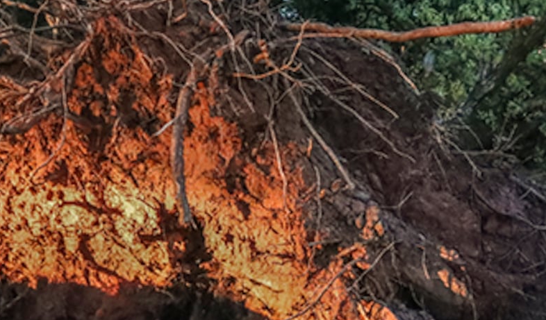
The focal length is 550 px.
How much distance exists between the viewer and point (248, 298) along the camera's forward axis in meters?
3.36

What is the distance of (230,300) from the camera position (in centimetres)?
345

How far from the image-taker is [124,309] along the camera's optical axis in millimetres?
3644

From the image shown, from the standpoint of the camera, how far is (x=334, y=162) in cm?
320

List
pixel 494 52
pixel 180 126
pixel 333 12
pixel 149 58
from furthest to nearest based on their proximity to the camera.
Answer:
pixel 333 12 → pixel 494 52 → pixel 149 58 → pixel 180 126

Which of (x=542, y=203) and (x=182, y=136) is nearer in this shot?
(x=182, y=136)

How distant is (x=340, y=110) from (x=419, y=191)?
2.61 feet

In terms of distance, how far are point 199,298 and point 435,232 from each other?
1.59 meters

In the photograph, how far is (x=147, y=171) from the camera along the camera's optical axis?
358 centimetres

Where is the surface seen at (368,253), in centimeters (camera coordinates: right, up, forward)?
(53, -52, 297)

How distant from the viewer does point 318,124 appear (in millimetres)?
3742

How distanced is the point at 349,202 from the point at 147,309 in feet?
4.80

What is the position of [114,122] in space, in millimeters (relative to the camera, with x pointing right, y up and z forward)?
(-958, 231, 3682)

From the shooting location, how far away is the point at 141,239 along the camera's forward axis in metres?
3.60

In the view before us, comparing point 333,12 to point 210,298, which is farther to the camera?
point 333,12

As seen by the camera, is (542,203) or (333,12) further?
(333,12)

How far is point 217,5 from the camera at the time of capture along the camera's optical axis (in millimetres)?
3583

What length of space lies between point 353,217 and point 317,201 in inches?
9.3

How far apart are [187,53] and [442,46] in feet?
16.8

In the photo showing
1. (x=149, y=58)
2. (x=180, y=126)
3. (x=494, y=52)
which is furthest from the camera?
(x=494, y=52)

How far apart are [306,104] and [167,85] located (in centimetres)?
85

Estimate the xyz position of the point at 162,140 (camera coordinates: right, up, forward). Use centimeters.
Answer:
(-65, 12, 355)

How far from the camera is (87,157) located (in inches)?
146
